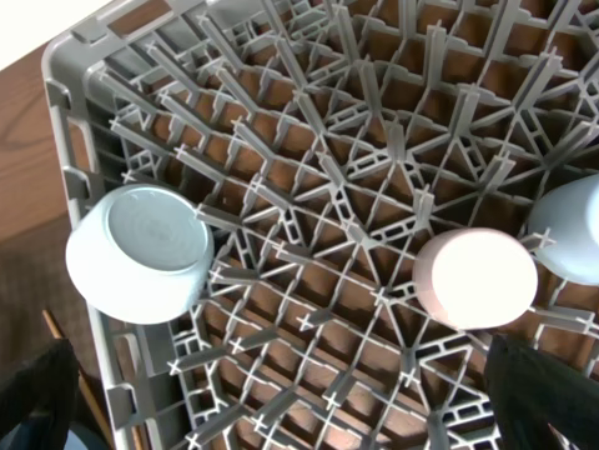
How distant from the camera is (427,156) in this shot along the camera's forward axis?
0.357 meters

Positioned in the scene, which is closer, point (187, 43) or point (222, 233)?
point (222, 233)

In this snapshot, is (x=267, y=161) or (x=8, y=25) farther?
(x=8, y=25)

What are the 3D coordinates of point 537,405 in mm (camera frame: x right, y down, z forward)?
(45, 35, 79)

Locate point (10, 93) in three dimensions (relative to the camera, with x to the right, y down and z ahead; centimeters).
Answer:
(-38.0, -17.3, 51.3)

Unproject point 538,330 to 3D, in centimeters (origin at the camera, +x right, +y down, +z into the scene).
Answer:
(18.1, 8.0, 31.2)

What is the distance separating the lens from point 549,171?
0.325 m

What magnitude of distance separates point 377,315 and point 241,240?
0.466 feet

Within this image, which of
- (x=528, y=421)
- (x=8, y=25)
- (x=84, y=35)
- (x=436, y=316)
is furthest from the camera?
(x=8, y=25)

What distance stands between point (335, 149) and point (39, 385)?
330 millimetres

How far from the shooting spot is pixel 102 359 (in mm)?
305

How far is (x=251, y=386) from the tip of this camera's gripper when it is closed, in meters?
0.297

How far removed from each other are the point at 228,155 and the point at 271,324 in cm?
16.9

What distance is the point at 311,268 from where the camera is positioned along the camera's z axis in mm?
371

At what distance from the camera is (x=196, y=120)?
38.2 cm

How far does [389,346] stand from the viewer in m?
0.334

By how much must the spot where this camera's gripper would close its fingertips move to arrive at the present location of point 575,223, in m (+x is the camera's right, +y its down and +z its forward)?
(0.166, -0.035, 0.147)

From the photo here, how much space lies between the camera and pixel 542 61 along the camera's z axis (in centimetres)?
28.1

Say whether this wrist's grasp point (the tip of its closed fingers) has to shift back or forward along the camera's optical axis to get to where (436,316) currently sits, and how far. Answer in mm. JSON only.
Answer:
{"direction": "forward", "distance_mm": 185}

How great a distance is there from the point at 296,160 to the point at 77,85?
237 millimetres

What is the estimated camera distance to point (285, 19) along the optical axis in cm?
41.2

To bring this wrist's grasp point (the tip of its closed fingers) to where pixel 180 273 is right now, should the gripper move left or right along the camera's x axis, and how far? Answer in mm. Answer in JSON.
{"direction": "left", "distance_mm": 87}

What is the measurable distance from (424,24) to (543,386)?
0.377 meters

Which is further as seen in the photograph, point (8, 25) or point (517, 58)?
point (8, 25)

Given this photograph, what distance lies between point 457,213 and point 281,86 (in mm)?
207

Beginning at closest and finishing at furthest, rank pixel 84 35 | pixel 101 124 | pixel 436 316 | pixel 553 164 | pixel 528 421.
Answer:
1. pixel 528 421
2. pixel 436 316
3. pixel 553 164
4. pixel 84 35
5. pixel 101 124

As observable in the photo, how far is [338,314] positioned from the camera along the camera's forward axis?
1.179 ft
